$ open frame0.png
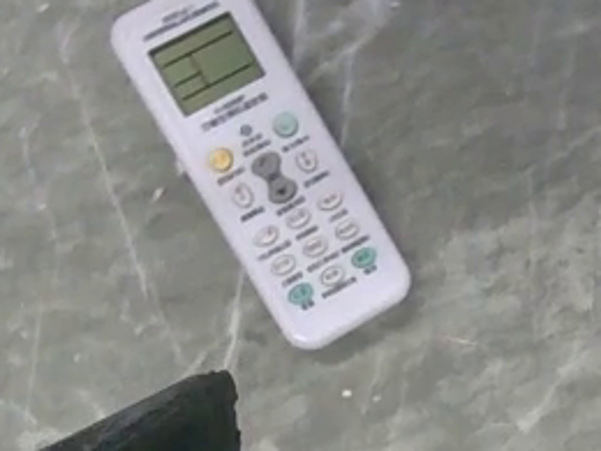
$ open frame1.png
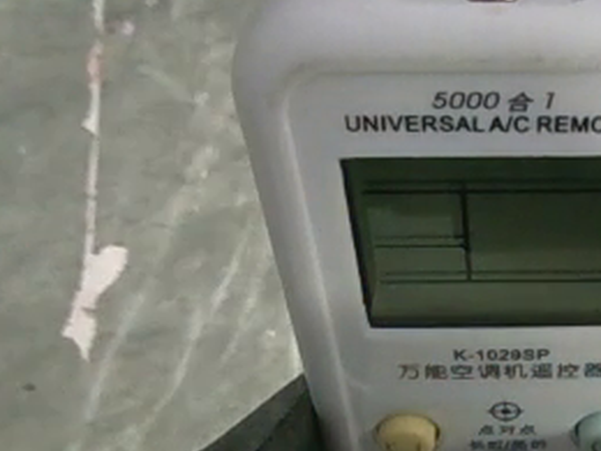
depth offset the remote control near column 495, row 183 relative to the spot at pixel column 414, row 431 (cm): -2.5
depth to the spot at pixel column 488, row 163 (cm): 9.5
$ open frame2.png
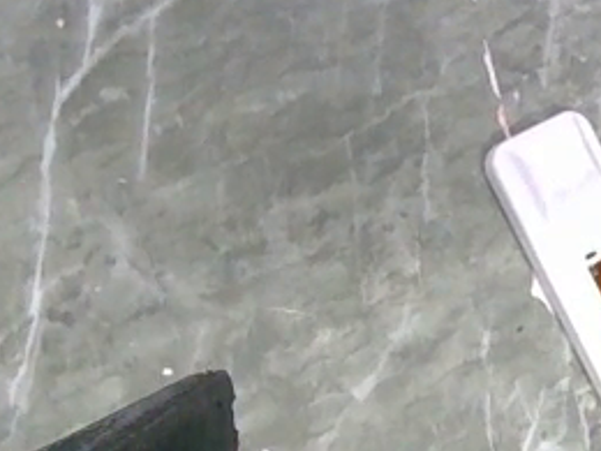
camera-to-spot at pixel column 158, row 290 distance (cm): 37.1
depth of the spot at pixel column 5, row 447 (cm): 35.5
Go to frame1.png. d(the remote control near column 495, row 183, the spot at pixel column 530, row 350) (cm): 2.4
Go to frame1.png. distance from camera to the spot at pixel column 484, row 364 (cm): 11.5
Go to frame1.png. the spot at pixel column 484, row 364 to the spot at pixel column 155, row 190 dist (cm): 18.9
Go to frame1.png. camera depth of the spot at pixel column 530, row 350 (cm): 11.2
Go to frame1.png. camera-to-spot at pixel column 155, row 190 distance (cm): 29.2
